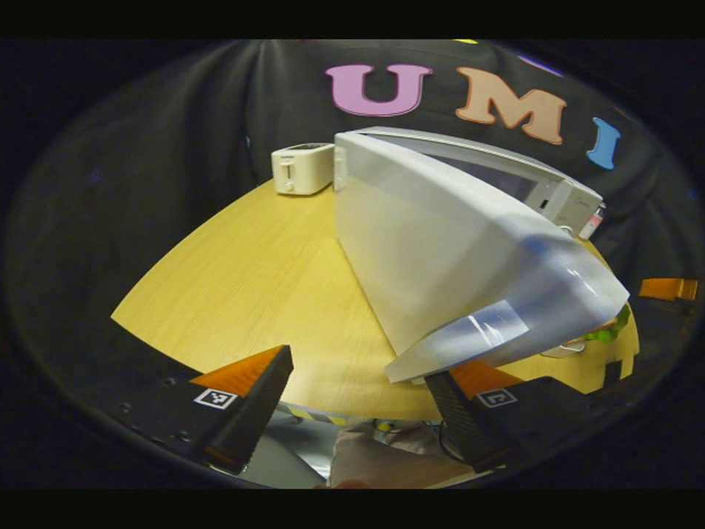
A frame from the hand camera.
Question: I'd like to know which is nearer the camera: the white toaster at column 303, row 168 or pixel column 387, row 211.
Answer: pixel column 387, row 211

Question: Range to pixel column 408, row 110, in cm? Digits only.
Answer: 55.3

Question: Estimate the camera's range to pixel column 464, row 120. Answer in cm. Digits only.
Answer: 50.0

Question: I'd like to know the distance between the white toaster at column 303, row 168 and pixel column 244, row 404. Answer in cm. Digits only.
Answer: 52.5

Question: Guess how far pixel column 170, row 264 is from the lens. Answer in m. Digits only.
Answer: 0.348

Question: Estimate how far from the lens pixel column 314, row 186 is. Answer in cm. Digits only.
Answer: 53.3

